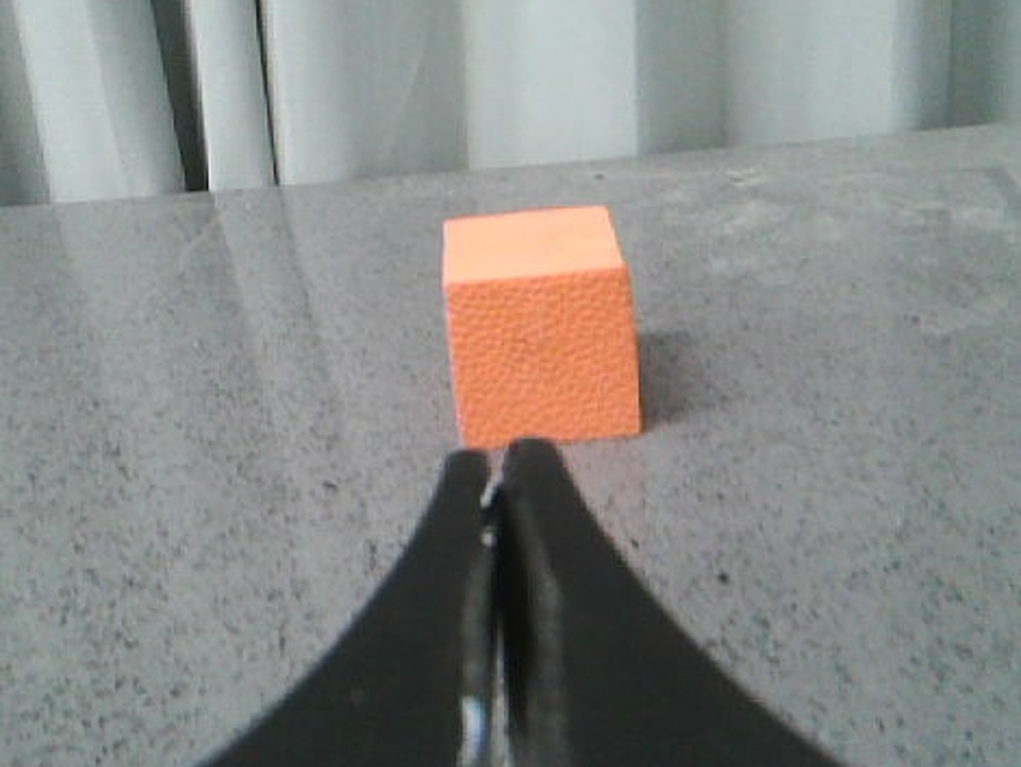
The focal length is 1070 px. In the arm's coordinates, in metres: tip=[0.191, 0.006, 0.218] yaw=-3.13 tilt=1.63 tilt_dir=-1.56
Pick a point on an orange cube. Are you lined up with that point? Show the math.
Orange cube: pixel (539, 303)
Where the gripper would land if it went straight down: below the picture
Error right in the picture ≈ 0.001 m
Error up in the picture ≈ 0.210 m
Picture right, in the arm's axes = (cos(yaw), sin(yaw)) = (cos(-3.13), sin(-3.13)) = (-1.000, -0.012)
Picture up, in the arm's axes = (-sin(yaw), cos(yaw)) = (0.012, -1.000)
Move = error right × picture right + error up × picture up = 0.001 × (-1.000, -0.012) + 0.210 × (0.012, -1.000) = (0.002, -0.210) m
New position = tip + move = (0.191, 0.006) + (0.002, -0.210) = (0.193, -0.204) m
Length of the move = √(0.002² + (-0.210)²) = 0.210 m
Lined up (within 0.02 m)? 0.210 ≥ 0.02, so no
